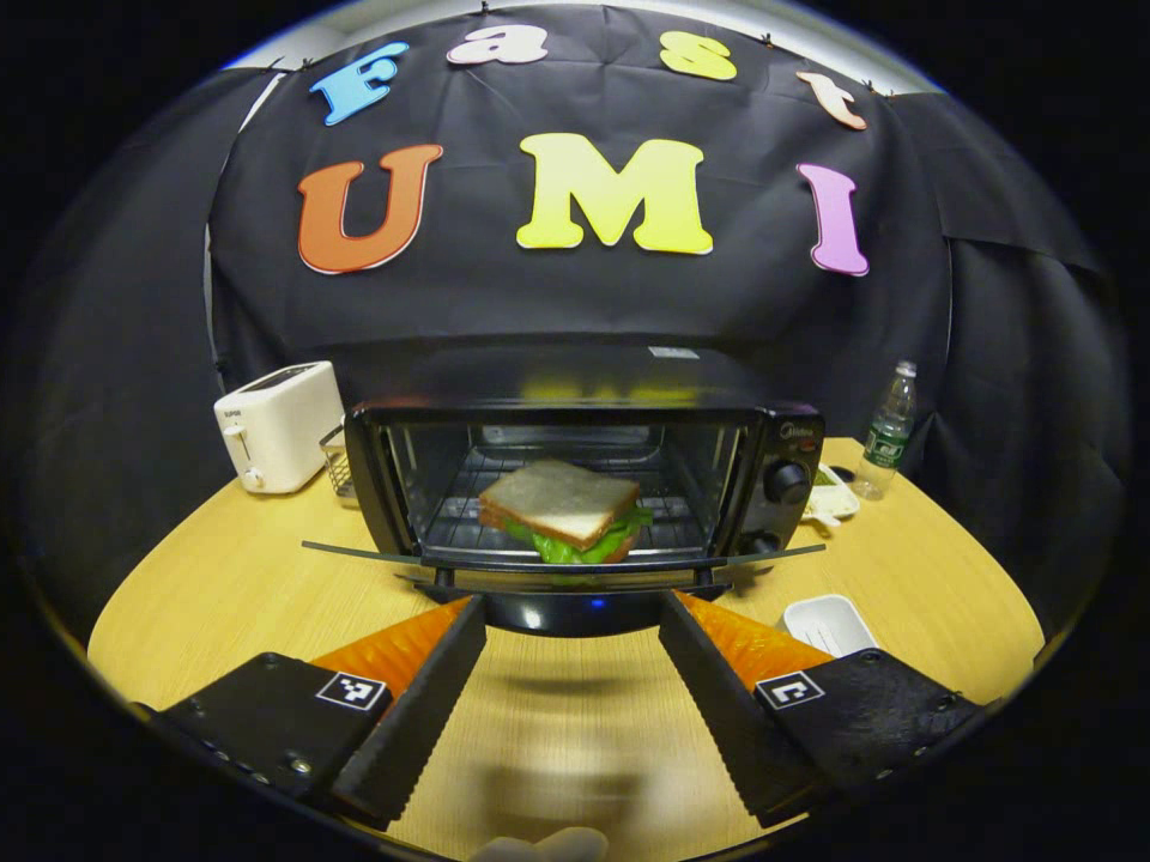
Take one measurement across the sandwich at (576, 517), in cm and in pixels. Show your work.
Physical size ≈ 12.6 cm
Opposite edges: (483, 492), (636, 534)
Size in the image = √((636 - 483)² + (534 - 492)²) = 159 px
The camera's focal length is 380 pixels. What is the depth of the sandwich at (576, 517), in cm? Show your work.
Depth = focal length × physical size / size in the image = 380 × 12.6 / 159 = 30.1 cm
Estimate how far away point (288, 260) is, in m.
0.497
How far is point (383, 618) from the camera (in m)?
0.262
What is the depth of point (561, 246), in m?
0.541
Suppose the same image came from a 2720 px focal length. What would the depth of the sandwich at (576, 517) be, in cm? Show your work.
Depth = focal length × physical size / size in the image = 2720 × 12.6 / 159 = 215.5 cm
